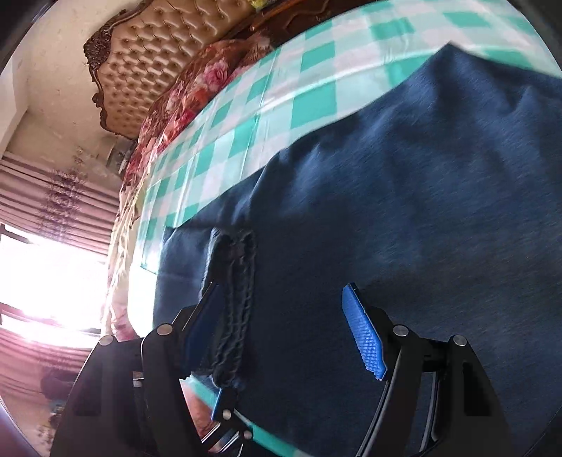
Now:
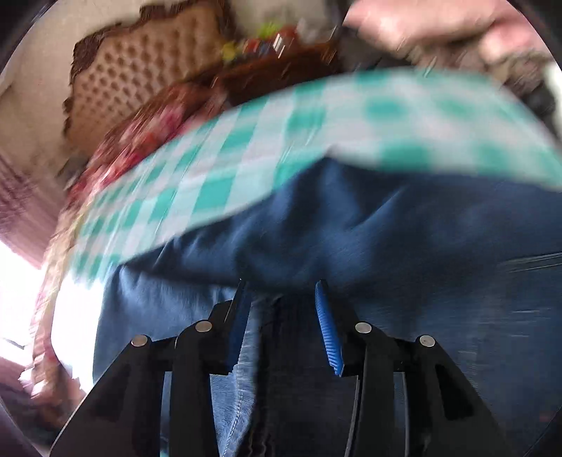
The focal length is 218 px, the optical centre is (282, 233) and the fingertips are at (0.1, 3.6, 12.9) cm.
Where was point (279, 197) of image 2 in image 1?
[414, 87]
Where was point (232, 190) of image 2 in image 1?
[337, 97]
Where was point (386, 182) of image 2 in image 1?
[514, 76]
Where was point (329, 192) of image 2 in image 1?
[467, 80]
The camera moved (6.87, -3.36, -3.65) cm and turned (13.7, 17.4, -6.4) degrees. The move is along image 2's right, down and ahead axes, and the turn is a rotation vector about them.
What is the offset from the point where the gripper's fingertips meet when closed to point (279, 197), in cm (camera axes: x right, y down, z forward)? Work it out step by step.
Match in image 1: (414, 87)
Lens distortion: too large to triangulate
Depth ≈ 19.1 cm
Right of the camera = (x - centre x) × depth / focal length = (279 - 282) × 19.1 / 218 = -0.3 cm
Down from the camera = (y - centre y) × depth / focal length = (197 - 233) × 19.1 / 218 = -3.2 cm
Offset = (right, down, depth) - fingertips = (-0.3, -3.2, 19.1) - (0.1, 3.6, 12.9) = (-0.4, -6.8, 6.2) cm
Between the fingers? no
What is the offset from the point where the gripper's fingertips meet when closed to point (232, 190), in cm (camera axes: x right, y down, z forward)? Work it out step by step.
Match in image 1: (337, 97)
Lens distortion: too large to triangulate
Depth ≈ 26.2 cm
Right of the camera ≈ -6.2 cm
Down from the camera ≈ -5.4 cm
Offset = (right, down, depth) - fingertips = (-6.2, -5.4, 26.2) - (0.1, 3.6, 12.9) = (-6.3, -9.0, 13.3) cm
Between the fingers? no
